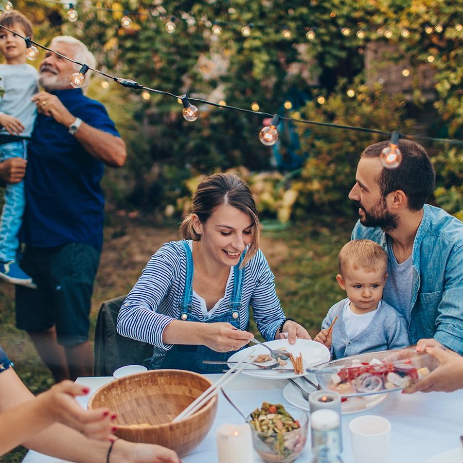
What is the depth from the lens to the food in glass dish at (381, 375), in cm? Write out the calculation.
Edge pixels: (318, 382), (438, 362)
True size across the line of sight ≈ 34.1 cm
Apparent size = √((438 − 318)² + (382 − 362)²) = 122 px
Focal length ≈ 560 px
Depth = focal length × true size ÷ apparent size = 560 × 34.1 ÷ 122 = 156.5 cm
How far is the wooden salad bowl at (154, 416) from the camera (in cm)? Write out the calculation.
Edge pixels: (87, 405), (217, 405)
True size across the line of sight ≈ 35.7 cm
Apparent size = 217 − 87 = 130 px
Depth = focal length × true size ÷ apparent size = 560 × 35.7 ÷ 130 = 153.8 cm
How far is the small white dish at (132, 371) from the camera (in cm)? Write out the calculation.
Edge pixels: (113, 375), (146, 367)
True size across the line of sight ≈ 10.5 cm
Apparent size = √((146 − 113)² + (375 − 367)²) = 34 px
Depth = focal length × true size ÷ apparent size = 560 × 10.5 ÷ 34 = 172.9 cm
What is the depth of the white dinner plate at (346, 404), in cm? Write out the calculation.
Edge pixels: (285, 385), (376, 406)
True size across the line of sight ≈ 27.0 cm
Apparent size = √((376 − 285)² + (406 − 385)²) = 93 px
Depth = focal length × true size ÷ apparent size = 560 × 27.0 ÷ 93 = 162.6 cm
